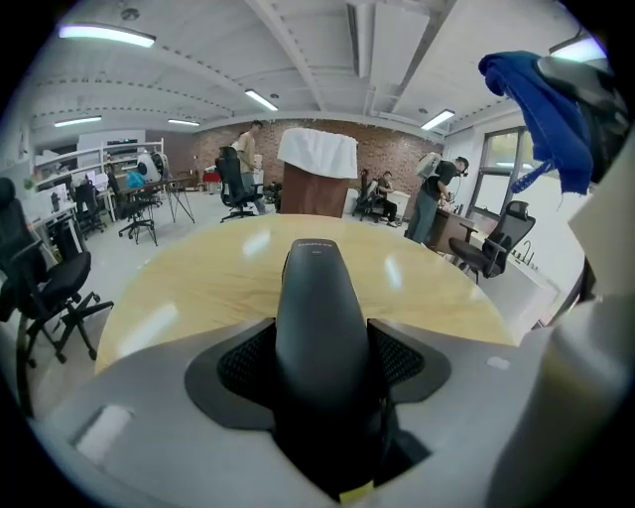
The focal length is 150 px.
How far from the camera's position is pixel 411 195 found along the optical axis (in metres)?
3.59

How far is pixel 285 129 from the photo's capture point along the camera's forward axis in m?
3.42

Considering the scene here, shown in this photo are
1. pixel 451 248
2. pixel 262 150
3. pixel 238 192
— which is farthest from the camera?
pixel 262 150

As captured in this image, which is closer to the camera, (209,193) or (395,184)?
(395,184)

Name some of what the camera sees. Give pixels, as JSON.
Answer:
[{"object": "handset", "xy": [319, 309]}, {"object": "bench", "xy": [199, 283]}, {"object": "cloth", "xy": [541, 100]}]

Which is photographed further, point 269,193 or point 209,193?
point 209,193

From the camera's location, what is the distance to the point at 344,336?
92 millimetres

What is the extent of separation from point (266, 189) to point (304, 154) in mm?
3470

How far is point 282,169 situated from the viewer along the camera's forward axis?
3879 mm

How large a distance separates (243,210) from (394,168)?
371.9 cm

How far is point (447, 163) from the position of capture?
1.34 metres

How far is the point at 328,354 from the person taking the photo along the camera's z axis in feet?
0.27

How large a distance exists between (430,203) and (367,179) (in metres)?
2.09

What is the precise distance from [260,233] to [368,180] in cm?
375.4

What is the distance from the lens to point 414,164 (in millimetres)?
3241

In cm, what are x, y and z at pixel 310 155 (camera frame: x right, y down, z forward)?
(-4.5, -48.1, 68.8)

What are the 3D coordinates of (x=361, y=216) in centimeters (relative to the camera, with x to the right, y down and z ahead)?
(100.4, -76.5, 339.2)

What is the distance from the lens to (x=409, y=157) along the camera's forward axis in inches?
125.79
